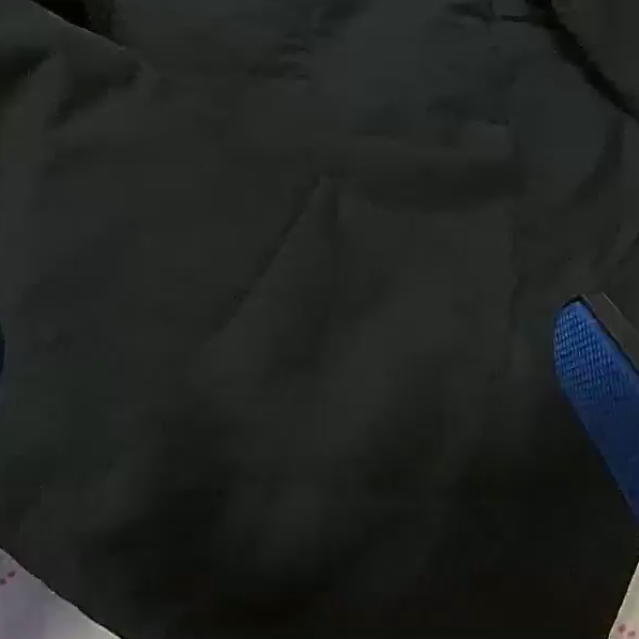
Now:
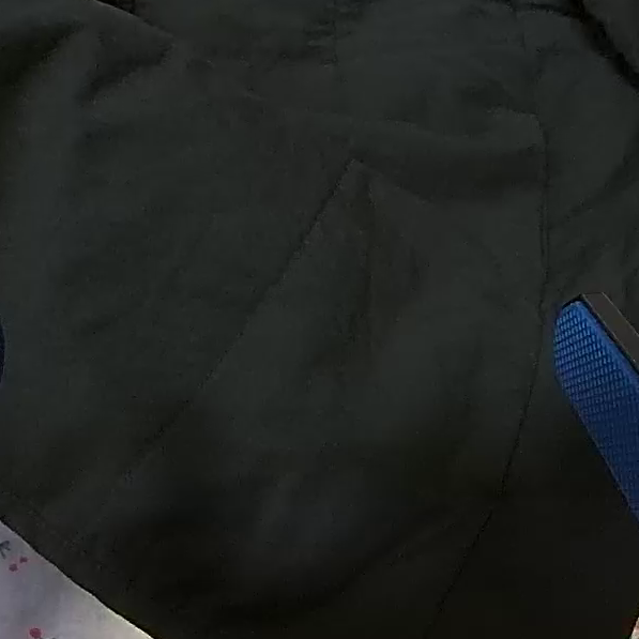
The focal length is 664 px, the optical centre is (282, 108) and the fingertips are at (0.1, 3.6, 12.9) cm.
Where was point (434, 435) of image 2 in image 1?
[399, 448]
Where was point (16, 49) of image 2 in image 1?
out of view
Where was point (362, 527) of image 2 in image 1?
[330, 540]
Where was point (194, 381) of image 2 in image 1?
[162, 394]
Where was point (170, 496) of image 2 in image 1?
[144, 504]
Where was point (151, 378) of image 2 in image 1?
[121, 398]
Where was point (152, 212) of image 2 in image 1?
[118, 235]
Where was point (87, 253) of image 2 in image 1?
[55, 276]
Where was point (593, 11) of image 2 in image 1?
[565, 21]
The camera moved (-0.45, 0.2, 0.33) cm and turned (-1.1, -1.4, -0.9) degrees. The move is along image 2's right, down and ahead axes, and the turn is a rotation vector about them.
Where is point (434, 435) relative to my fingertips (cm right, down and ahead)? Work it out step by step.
Match in image 1: (399, 448)
Lens distortion: too large to triangulate
Depth ≈ 16.5 cm
Right of the camera ≈ 4.2 cm
Down from the camera ≈ 9.1 cm
From the fingertips = (right, down, depth) − fingertips = (4.2, 9.1, 16.5) − (0.1, 3.6, 12.9) = (4.1, 5.5, 3.6) cm
Would the fingertips close on that exact spot? no
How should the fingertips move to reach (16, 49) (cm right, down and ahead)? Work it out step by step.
Match in image 1: out of view, so can't triangulate
Depth ≈ 16.4 cm
Right of the camera ≈ -7.0 cm
Down from the camera ≈ -1.5 cm
From the fingertips = (right, down, depth) − fingertips = (-7.0, -1.5, 16.4) − (0.1, 3.6, 12.9) = (-7.1, -5.1, 3.5) cm
Would the fingertips close on that exact spot? no
